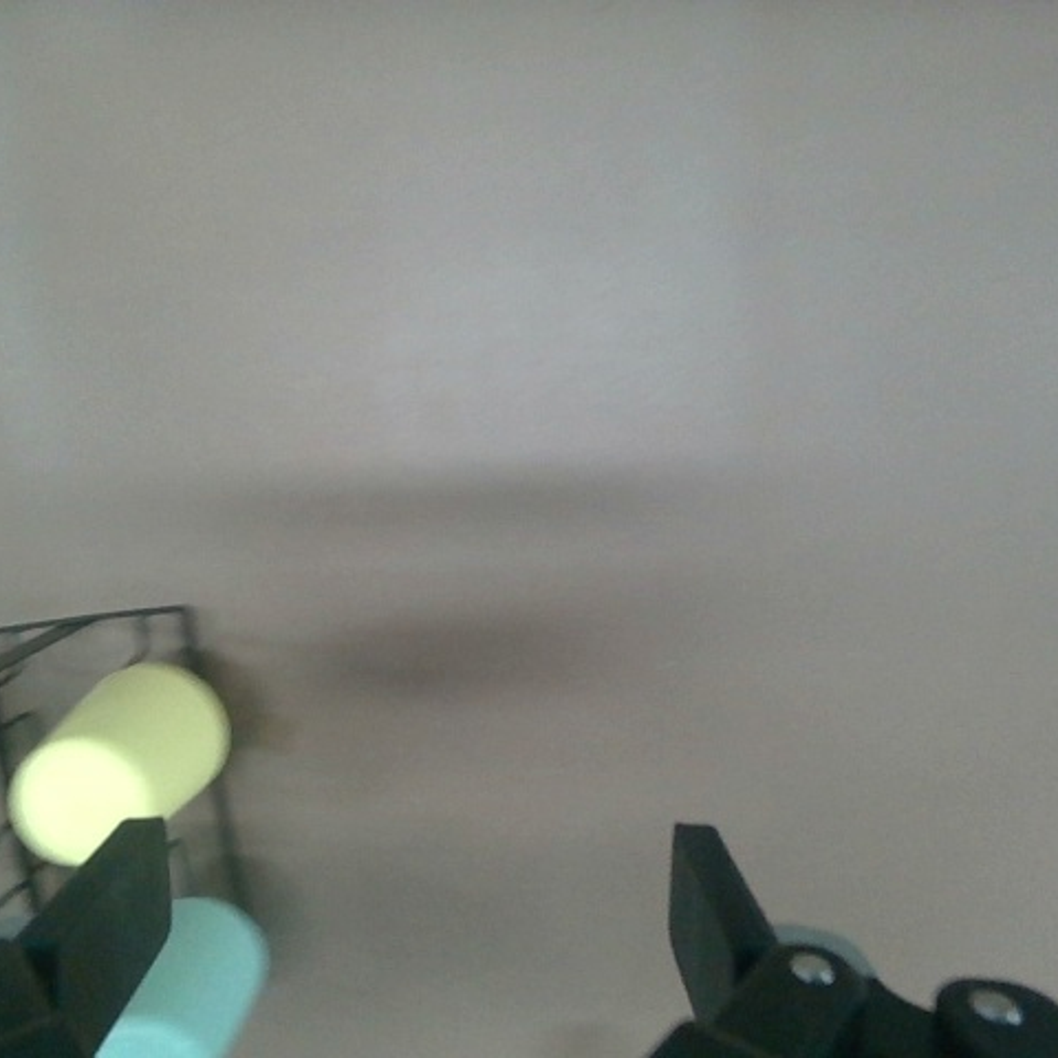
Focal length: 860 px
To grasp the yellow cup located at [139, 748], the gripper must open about 6.3 cm.
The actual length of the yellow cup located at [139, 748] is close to 10.9 cm.
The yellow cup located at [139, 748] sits 37.6 cm from the camera.
